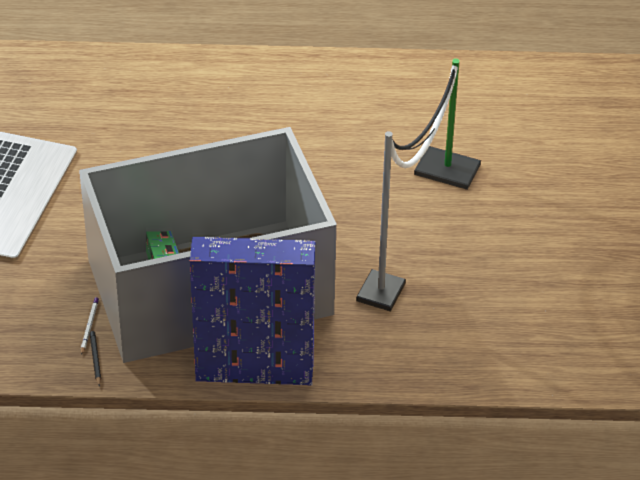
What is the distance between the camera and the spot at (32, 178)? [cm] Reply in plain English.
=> 363cm.
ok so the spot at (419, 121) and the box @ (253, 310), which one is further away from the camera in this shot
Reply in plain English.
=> The spot at (419, 121) is further.
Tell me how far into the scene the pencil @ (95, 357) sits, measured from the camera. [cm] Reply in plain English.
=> Estimated at 331cm.
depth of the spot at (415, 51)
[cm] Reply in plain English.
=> Somewhere near 393cm.
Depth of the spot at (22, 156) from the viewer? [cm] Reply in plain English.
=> 367cm.
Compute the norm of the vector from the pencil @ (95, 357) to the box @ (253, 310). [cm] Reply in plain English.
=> About 33cm apart.
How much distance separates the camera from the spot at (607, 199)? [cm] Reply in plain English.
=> Around 363cm.
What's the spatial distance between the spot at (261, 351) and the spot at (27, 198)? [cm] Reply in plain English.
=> Roughly 63cm in a straight line.
